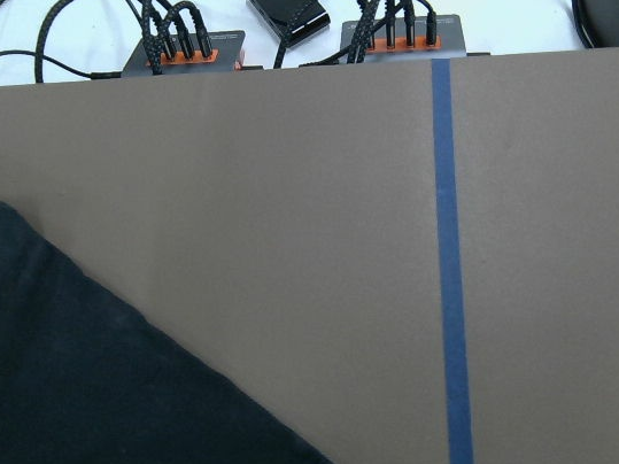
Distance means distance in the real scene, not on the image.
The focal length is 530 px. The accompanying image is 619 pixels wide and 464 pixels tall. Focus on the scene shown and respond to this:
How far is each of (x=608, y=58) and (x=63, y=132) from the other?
31.8cm

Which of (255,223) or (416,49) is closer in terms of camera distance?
(255,223)

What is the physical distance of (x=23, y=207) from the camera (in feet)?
1.008

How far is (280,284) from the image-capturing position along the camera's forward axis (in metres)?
0.269

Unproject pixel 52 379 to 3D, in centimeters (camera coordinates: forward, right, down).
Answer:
(26.4, -12.8, 7.4)

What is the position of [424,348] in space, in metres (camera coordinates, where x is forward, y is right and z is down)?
(0.249, 0.054, 0.054)

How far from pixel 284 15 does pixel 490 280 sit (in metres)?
0.309

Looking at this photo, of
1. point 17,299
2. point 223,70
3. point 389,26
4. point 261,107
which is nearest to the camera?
point 17,299

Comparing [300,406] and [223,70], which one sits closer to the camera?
[300,406]

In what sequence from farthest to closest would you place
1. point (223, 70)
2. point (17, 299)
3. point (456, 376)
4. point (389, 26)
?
point (223, 70) > point (389, 26) > point (17, 299) > point (456, 376)

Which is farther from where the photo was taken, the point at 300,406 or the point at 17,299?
the point at 17,299

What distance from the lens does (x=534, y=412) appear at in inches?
9.16

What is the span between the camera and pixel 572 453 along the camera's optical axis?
0.739ft

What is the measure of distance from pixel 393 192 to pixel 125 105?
173mm

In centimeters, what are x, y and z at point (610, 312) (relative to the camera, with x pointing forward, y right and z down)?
(24.4, 13.8, 3.7)

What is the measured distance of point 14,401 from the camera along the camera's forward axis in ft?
0.836

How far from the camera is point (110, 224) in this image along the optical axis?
295 millimetres

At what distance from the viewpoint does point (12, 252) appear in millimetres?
283

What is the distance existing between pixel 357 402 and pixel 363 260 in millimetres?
69

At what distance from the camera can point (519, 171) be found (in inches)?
10.83

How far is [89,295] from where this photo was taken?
281mm

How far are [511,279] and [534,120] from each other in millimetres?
91

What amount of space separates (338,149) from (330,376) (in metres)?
0.121
